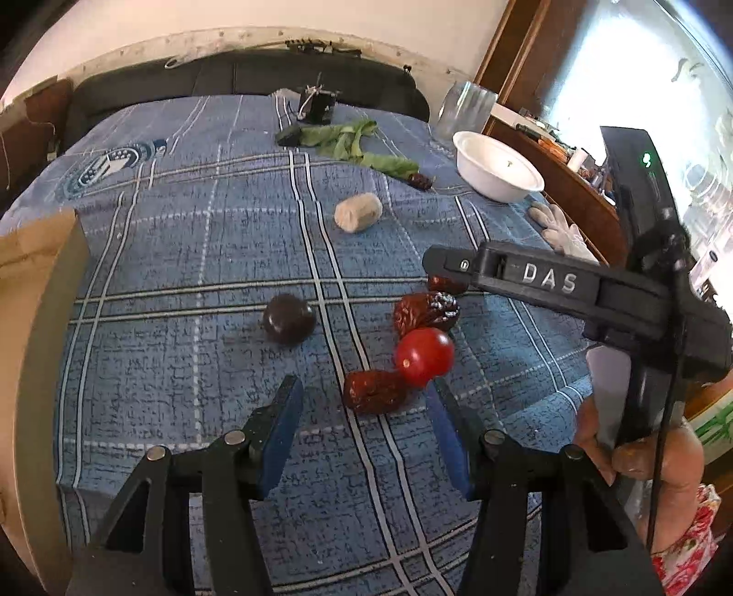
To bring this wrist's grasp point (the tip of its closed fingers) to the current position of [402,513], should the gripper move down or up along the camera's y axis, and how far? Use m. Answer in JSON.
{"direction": "down", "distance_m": 0.055}

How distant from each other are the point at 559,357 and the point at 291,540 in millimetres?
225

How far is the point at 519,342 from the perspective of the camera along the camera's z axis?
7.34 inches

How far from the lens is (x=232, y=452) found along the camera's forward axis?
6.6cm

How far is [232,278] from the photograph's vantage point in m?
0.152

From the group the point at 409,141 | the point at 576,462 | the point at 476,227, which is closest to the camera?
the point at 576,462

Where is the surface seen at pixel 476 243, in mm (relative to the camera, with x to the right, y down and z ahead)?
(105, -62, 246)

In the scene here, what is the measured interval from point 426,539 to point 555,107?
139.7cm

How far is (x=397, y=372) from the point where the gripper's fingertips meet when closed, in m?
0.016

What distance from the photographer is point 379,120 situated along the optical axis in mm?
445

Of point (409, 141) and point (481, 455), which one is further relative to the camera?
point (409, 141)

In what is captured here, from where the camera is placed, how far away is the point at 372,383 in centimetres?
12.0

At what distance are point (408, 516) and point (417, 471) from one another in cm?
2.3

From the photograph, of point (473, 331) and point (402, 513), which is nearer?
point (402, 513)

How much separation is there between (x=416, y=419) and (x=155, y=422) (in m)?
0.125

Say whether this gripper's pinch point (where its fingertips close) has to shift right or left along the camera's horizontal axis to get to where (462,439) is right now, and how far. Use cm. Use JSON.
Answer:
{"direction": "right", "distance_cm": 2.9}

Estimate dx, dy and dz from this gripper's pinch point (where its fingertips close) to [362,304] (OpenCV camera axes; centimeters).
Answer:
(-0.1, -3.8, 3.8)

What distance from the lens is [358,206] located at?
0.197m

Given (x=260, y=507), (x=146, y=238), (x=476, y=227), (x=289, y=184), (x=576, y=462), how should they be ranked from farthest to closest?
(x=476, y=227) → (x=289, y=184) → (x=146, y=238) → (x=260, y=507) → (x=576, y=462)

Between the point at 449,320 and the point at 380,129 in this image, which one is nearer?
the point at 449,320

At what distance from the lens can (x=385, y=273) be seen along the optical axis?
0.624 feet

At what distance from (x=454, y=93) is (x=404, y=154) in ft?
0.591

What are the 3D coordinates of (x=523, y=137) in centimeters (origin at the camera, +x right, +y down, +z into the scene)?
(53.5, -58.0, 71.2)

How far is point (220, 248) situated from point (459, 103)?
1.485 feet

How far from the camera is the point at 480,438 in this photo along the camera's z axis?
0.074 m

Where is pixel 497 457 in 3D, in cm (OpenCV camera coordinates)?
(3.7, 4.1, 6.4)

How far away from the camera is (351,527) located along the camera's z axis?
0.298 ft
